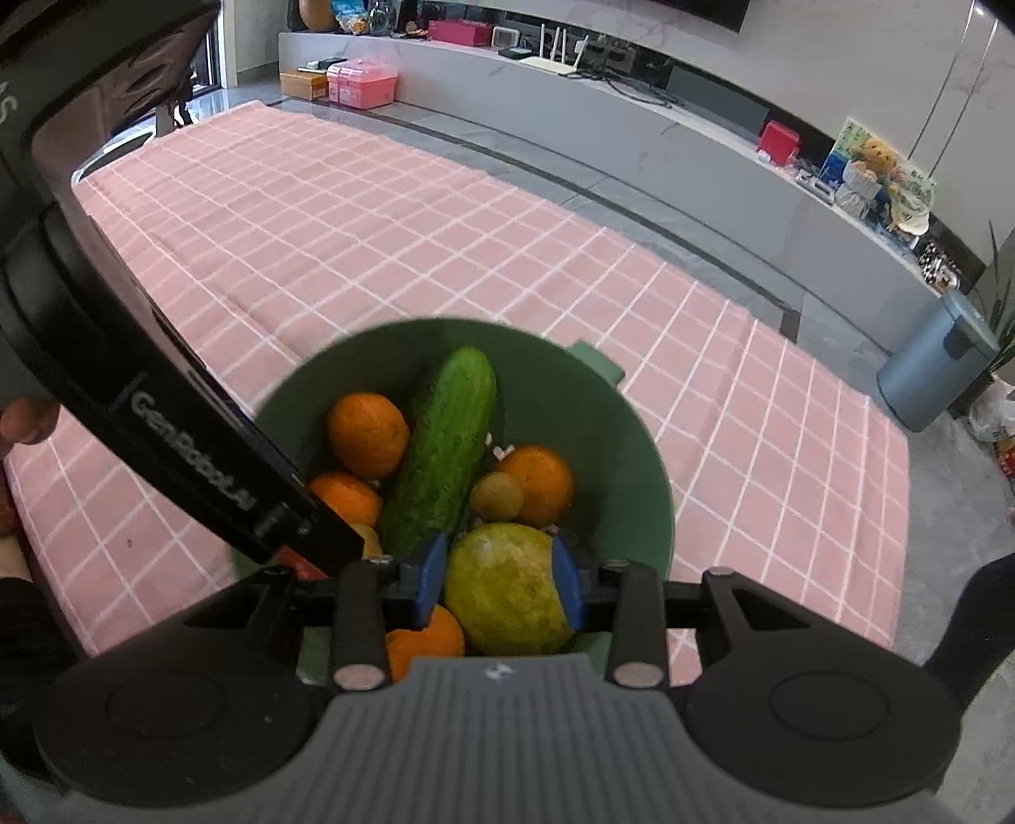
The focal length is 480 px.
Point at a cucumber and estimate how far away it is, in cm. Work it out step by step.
Pixel: (445, 450)
Opposite edges: (410, 442), (477, 468)
Size in the image = √((477 − 410)² + (468 − 442)²) = 72 px
Real size ≈ 3.5 cm
Depth = focal length × real size ÷ size in the image = 480 × 3.5 ÷ 72 = 23.3 cm
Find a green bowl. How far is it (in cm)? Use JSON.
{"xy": [558, 399], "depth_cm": 25.1}
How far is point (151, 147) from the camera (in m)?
0.517
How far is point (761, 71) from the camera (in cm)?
107.3
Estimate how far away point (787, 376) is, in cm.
39.1
